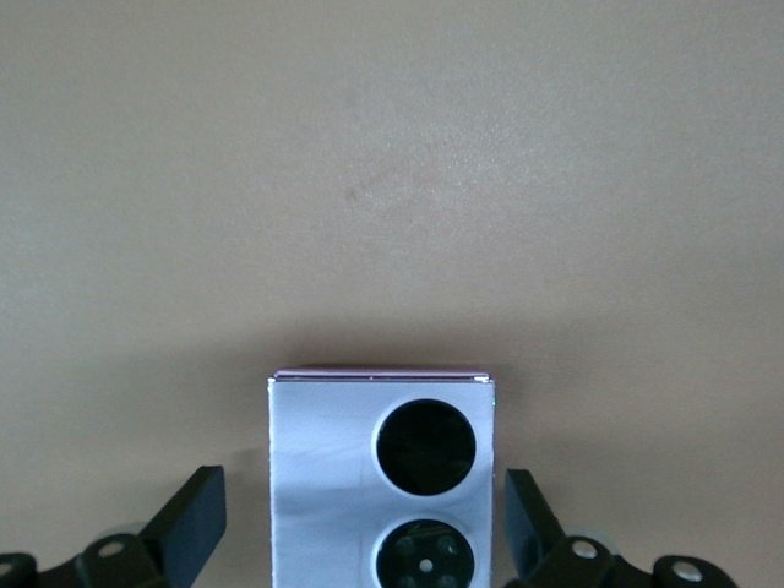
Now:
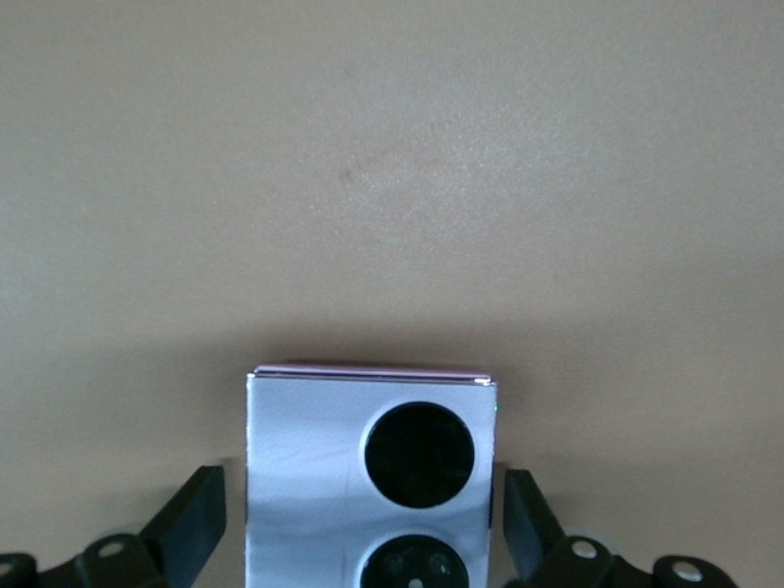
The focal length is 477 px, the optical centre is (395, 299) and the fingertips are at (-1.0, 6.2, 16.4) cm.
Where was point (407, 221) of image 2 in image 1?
[408, 234]
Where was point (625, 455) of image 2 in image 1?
[617, 443]
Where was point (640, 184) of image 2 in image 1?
[621, 194]
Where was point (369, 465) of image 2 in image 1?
[380, 457]
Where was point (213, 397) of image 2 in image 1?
[235, 399]
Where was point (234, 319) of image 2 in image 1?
[254, 328]
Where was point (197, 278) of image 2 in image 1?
[219, 293]
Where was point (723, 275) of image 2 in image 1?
[701, 274]
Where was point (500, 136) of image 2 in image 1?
[491, 154]
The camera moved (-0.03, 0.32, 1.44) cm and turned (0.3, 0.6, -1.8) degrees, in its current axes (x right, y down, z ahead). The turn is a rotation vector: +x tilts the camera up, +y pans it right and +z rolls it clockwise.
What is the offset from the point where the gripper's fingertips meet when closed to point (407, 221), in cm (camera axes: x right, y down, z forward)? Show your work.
In image 1: (408, 234)
Lens distortion: small
Without the rotation = (408, 234) rotated by (-0.3, -0.6, 1.8) degrees = (405, 237)
Parallax in y = 237 − 221 = 16 px
Pixels from centre = 237 − 299 = -62 px
Depth = (focal length × move down − pixels from centre × move ahead) ÷ parallax = (477 × 0.32 − (-62) × 1.44) ÷ 16 = (152.64 − (-89.28)) ÷ 16 = 241.92 ÷ 16 = 15.1 cm
Right of the camera = (x − centre x) × depth ÷ focal length = (407 − 395) × 15.1 ÷ 477 = 0.4 cm
Down from the camera = (y − centre y) × depth ÷ focal length = (221 − 299) × 15.1 ÷ 477 = -2.5 cm
From the fingertips = (right, down, depth) − fingertips = (0.4, -2.5, 15.1) − (-1.0, 6.2, 16.4) = (1.4, -8.7, -1.3) cm
Would closing now pinch that exact spot? no
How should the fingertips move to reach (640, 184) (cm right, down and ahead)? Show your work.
In image 1: (621, 194)
Lens distortion: small
Without the rotation = (621, 194) rotated by (-0.3, -0.6, 1.8) degrees = (618, 204)
Parallax in x = 618 − 640 = -22 px
Pixels from centre = 618 − 395 = 223 px
Depth = (focal length × move right − pixels from centre × move ahead) ÷ parallax = (477 × (-0.03) − 223 × 1.44) ÷ (-22) = (-14.31 − 321.12) ÷ (-22) = -335.43 ÷ (-22) = 15.2 cm
Right of the camera = (x − centre x) × depth ÷ focal length = (640 − 395) × 15.2 ÷ 477 = 7.8 cm
Down from the camera = (y − centre y) × depth ÷ focal length = (184 − 299) × 15.2 ÷ 477 = -3.7 cm
From the fingertips = (right, down, depth) − fingertips = (7.8, -3.7, 15.2) − (-1.0, 6.2, 16.4) = (8.8, -9.9, -1.2) cm
Would closing now pinch that exact spot? no
